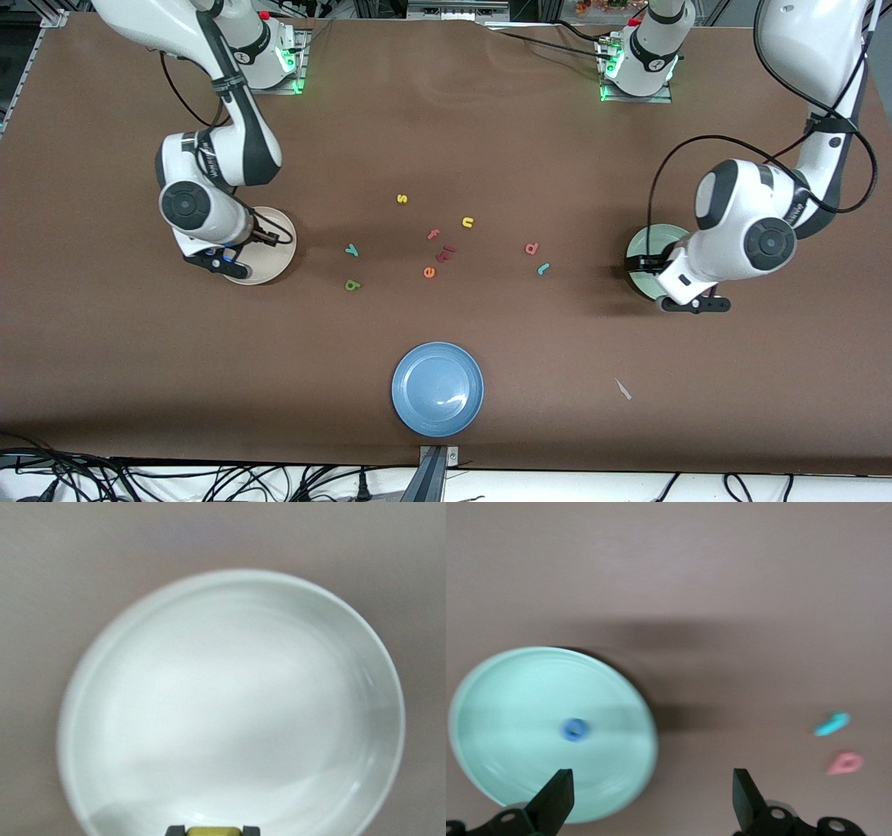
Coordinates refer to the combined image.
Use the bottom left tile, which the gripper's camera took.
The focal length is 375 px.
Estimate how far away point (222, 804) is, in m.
0.244
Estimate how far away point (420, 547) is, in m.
0.222
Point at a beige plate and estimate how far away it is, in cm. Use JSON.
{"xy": [122, 665], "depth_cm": 19.6}
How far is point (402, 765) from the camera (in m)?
0.268
